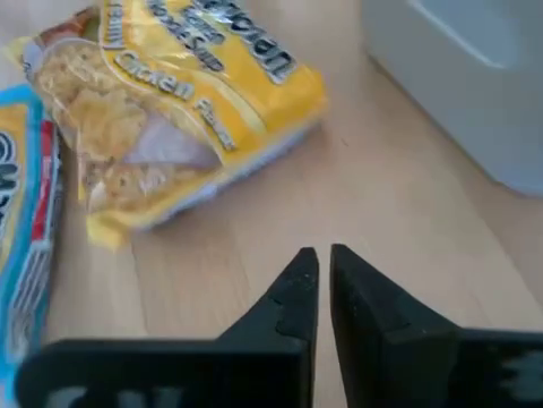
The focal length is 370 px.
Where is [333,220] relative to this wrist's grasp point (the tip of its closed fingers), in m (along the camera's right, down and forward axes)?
(0.011, -0.012, 0.041)

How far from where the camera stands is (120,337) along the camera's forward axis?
151mm

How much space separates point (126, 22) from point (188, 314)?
0.432ft

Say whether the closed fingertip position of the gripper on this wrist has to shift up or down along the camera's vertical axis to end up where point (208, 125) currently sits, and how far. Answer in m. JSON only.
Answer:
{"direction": "up", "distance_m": 0.049}

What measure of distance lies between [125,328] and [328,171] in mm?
107

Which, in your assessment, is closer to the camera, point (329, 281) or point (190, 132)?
point (329, 281)

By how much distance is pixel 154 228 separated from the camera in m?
0.168

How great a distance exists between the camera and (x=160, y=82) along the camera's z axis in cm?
15.0

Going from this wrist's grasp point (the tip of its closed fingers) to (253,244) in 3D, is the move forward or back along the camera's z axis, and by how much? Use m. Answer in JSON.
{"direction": "forward", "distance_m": 0.045}

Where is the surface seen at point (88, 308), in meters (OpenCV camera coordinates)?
(-0.078, 0.045, 0.159)

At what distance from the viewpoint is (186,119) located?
0.143 meters

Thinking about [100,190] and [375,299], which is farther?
[100,190]

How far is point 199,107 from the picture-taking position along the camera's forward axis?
144 millimetres

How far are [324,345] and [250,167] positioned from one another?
0.247 ft

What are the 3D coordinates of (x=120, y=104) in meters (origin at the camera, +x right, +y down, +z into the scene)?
(-0.061, -0.040, 0.150)

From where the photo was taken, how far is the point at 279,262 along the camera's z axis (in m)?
0.148

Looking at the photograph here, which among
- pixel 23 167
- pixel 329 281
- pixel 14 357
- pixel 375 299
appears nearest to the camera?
pixel 375 299

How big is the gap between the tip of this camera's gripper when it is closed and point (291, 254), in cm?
4.0

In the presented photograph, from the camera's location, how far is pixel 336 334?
0.310 feet

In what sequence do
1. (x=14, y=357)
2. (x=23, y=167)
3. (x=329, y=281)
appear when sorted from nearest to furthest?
(x=329, y=281) < (x=14, y=357) < (x=23, y=167)

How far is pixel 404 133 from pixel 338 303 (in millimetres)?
96

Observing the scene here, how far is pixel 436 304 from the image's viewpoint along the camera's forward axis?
129mm

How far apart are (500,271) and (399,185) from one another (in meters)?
0.048

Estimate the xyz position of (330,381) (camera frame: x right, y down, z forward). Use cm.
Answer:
(2.1, 6.2, 12.7)

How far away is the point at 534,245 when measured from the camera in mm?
129
